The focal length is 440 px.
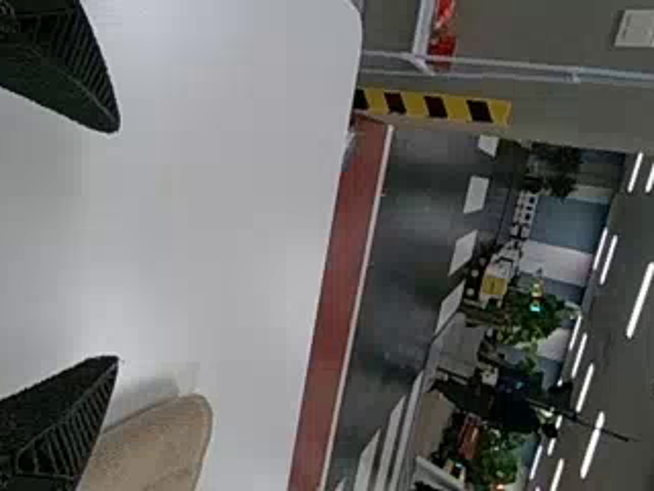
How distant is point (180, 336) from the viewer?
35.4 cm

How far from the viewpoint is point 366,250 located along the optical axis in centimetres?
321.8

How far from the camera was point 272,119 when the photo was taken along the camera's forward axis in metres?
0.40

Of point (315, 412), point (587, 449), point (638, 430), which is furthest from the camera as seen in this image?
point (587, 449)

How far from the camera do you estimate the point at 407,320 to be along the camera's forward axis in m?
4.84

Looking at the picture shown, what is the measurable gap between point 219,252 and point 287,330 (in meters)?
0.18

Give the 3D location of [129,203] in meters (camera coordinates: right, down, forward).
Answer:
(-0.128, -0.027, 0.278)

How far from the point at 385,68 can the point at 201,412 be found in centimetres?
199.8

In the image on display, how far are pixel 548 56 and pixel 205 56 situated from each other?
190.5 cm

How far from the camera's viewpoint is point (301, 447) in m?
2.98

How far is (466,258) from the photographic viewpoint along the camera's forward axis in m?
7.67

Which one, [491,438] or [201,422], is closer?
[201,422]

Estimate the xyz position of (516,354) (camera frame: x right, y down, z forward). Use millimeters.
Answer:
(3644, 2124, 8843)

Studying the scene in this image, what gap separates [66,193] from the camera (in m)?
0.24

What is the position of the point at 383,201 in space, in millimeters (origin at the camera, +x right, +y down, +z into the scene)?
(405, -323, 3294)

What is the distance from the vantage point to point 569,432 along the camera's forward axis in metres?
8.50

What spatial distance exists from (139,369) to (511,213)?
41.424ft

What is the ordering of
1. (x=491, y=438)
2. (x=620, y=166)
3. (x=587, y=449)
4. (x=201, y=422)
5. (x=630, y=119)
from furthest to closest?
1. (x=620, y=166)
2. (x=491, y=438)
3. (x=587, y=449)
4. (x=630, y=119)
5. (x=201, y=422)

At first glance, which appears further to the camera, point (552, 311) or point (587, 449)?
point (552, 311)

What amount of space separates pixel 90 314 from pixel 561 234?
13.13 meters

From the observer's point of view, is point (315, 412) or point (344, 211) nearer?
point (344, 211)

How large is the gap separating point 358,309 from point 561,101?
6.569 ft

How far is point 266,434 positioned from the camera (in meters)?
0.54
